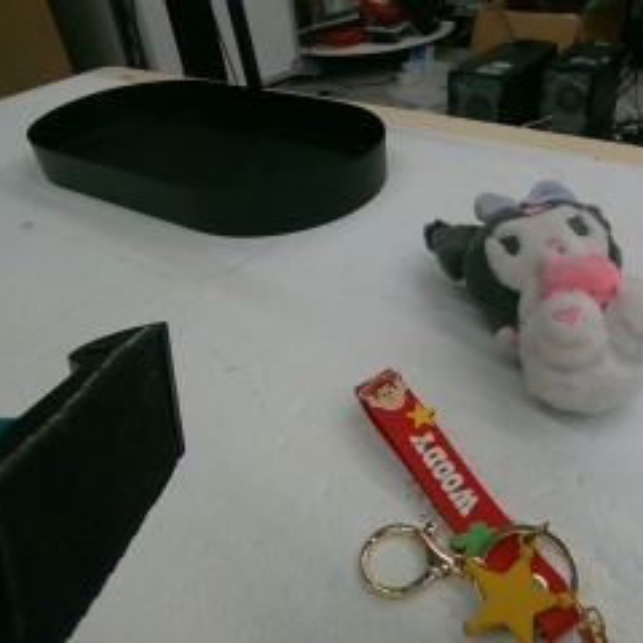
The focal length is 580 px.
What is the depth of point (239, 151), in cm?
44.4
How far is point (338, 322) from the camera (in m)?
0.27
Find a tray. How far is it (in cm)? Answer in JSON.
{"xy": [239, 162], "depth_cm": 42.6}
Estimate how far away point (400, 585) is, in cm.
17.2
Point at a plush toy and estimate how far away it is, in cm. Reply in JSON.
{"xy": [582, 317], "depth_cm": 18.9}
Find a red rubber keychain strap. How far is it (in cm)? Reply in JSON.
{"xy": [400, 416], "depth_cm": 20.8}
